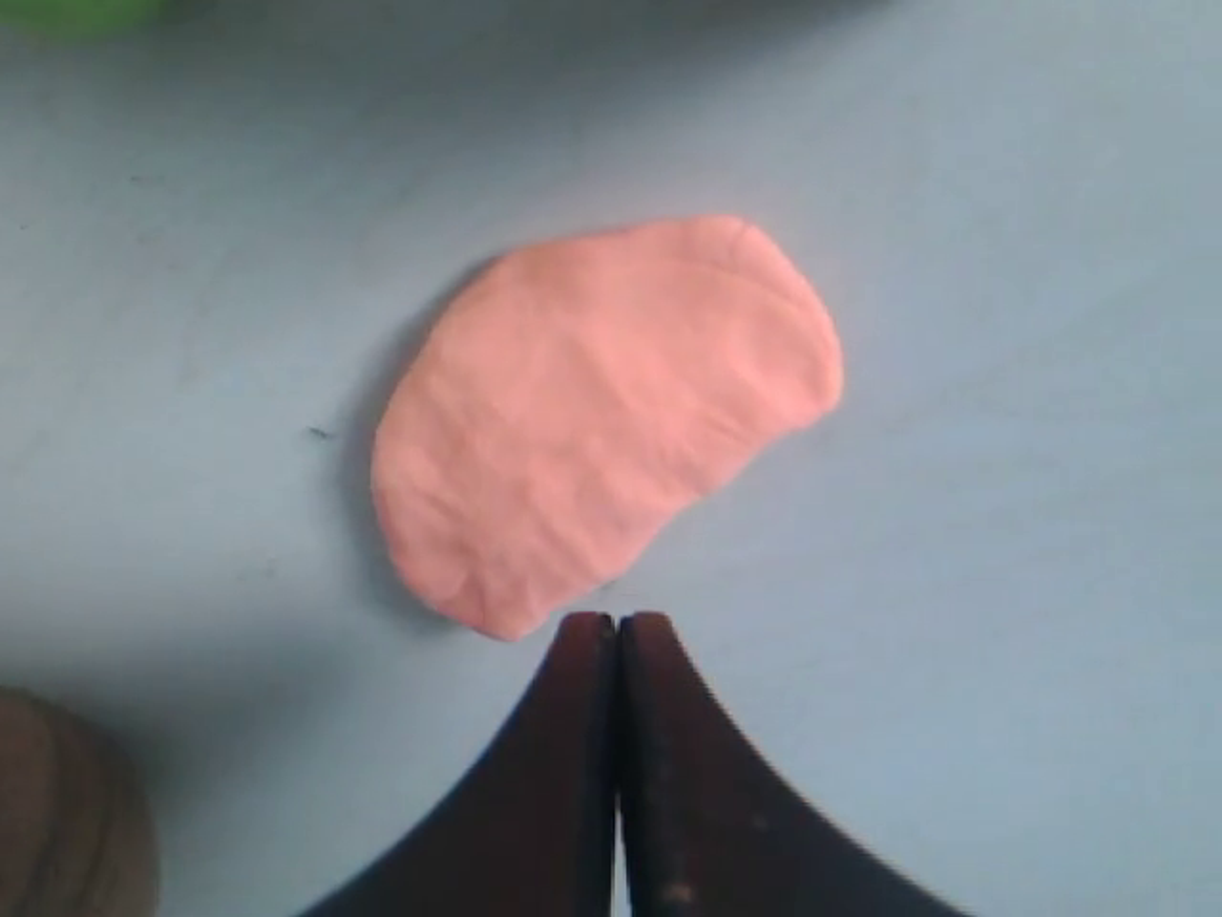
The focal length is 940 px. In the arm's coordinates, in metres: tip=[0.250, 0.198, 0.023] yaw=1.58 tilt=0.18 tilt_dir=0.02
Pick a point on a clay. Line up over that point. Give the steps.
Clay: at (608, 373)
Where the gripper would land: (617, 560)
Gap right in the image ≈ -0.002 m
Gap up in the image ≈ 0.030 m
Image right, in the arm's axes = (cos(yaw), sin(yaw)) = (cos(1.58), sin(1.58)) = (-0.009, 1.000)
Image up, in the arm's axes = (-sin(yaw), cos(yaw)) = (-1.000, -0.009)
Move = gap right × image right + gap up × image up = -0.002 × (-0.009, 1.000) + 0.030 × (-1.000, -0.009) = (-0.030, -0.002) m
Goal = tip + move = (0.250, 0.198) + (-0.030, -0.002) = (0.220, 0.196) m
Length of the move = √((-0.030)² + (-0.002)²) = 0.030 m
Lined up already (within 0.02 m)? 0.030 ≥ 0.02, so no
